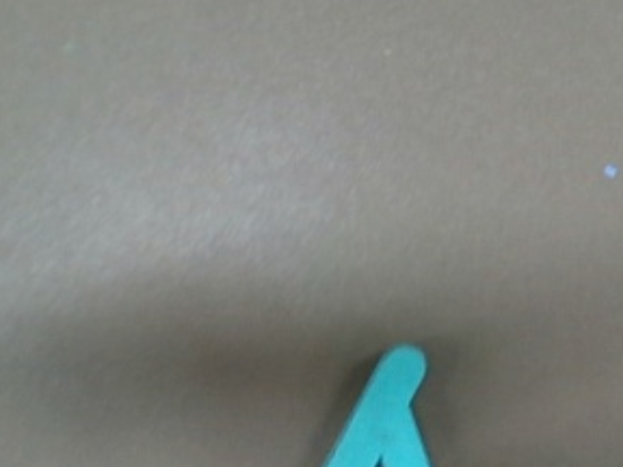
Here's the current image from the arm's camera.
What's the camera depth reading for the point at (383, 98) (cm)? 17.2
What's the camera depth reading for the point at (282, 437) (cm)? 16.7
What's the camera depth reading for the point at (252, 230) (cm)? 16.9
